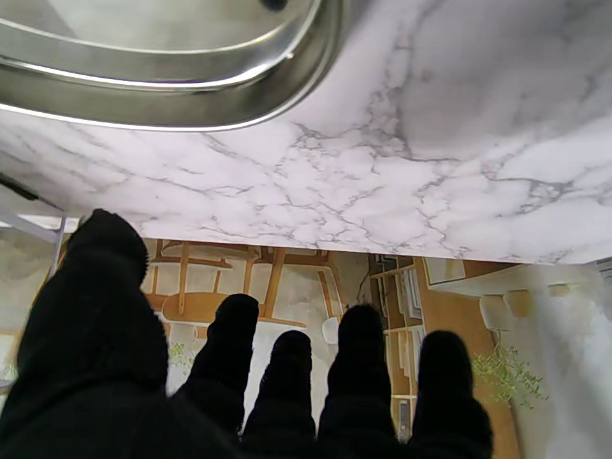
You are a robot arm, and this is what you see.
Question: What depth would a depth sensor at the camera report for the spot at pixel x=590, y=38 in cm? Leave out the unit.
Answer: 13.0

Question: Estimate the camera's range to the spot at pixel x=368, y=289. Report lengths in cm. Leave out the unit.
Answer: 70.8

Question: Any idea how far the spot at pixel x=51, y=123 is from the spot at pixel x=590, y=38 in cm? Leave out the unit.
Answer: 25.0

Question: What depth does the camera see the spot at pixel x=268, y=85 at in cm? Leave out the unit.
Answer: 13.8

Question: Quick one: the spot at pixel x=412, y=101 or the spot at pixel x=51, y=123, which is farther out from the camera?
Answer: spot at pixel x=51, y=123

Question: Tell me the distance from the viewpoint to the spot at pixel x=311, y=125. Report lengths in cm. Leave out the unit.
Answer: 18.4

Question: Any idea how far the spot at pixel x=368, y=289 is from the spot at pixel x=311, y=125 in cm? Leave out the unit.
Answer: 56.5

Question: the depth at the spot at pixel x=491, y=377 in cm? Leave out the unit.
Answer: 69.3

